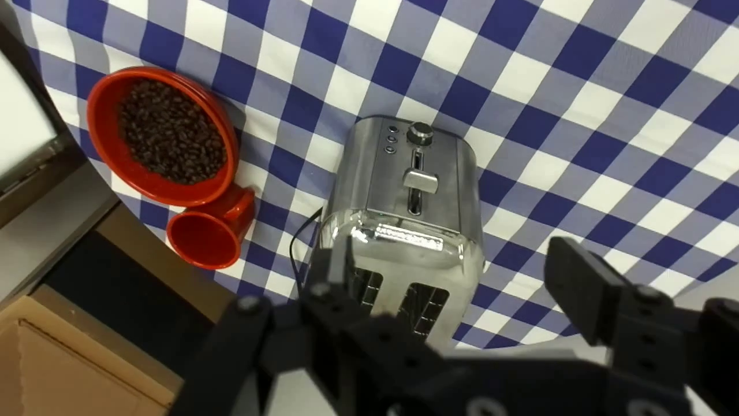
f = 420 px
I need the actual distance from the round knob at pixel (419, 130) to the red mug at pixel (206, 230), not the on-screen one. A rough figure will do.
That's roughly 305 mm.

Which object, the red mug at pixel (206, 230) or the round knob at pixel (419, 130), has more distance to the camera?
It's the red mug.

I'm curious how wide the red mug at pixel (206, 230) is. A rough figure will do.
About 105 mm, judging by the image.

